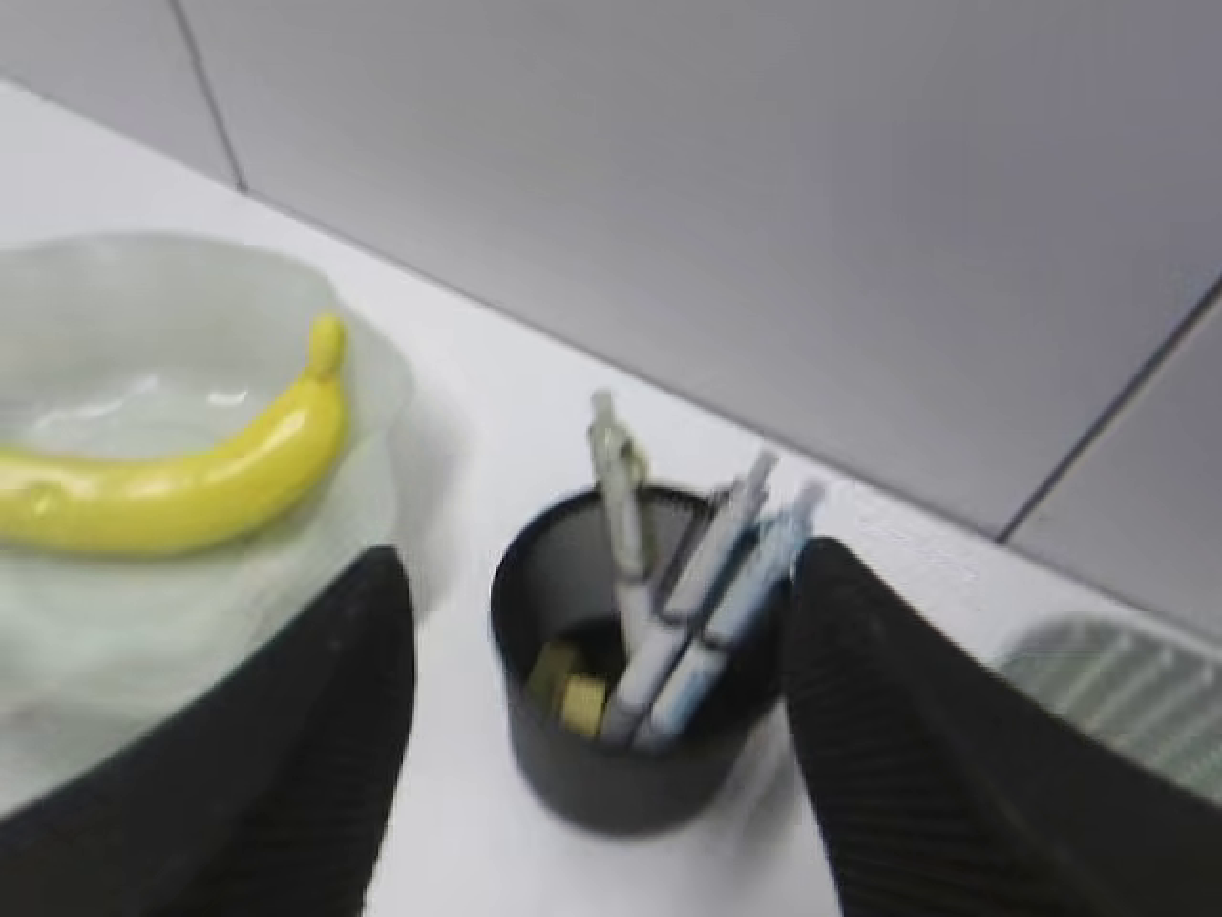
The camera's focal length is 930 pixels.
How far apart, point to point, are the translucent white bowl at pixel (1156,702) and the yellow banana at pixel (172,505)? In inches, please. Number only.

11.9

